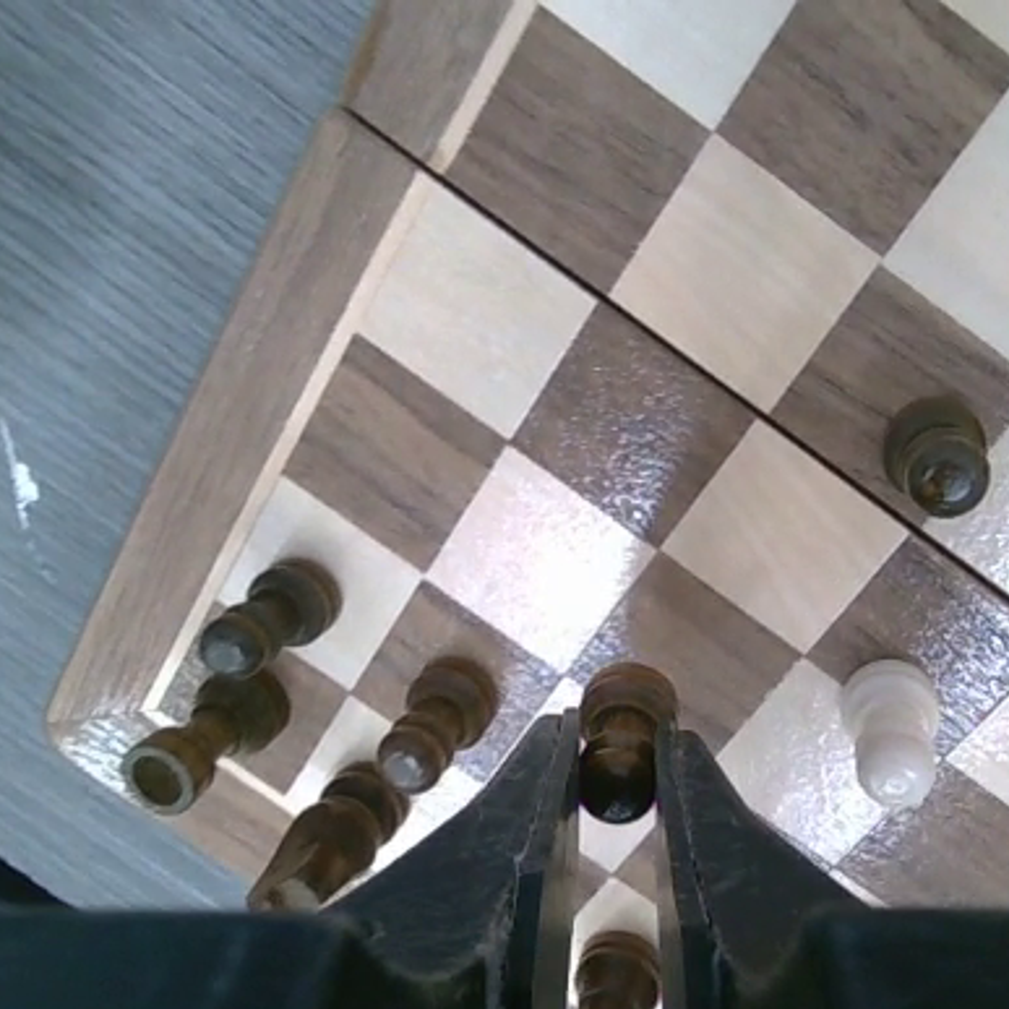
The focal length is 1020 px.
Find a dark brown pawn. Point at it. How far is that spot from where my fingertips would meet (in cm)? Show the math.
Where the fingertips would meet: pixel (615, 748), depth: about 14.9 cm
Dark brown pawn: pixel (241, 715), depth: about 18.7 cm
Ahead = object depth - fingertip depth = 18.7 - 14.9 = 3.8 cm
Right of the fingertips: about -6.9 cm
Down from the fingertips: about -0.1 cm
Straight-line distance = sqrt(ahead^2 + right^2 + down^2) = sqrt(3.8^2 + (-6.9)^2 + (-0.1)^2) = 7.9 cm
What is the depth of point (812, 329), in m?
0.15
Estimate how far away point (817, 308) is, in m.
0.15
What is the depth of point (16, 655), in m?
0.23
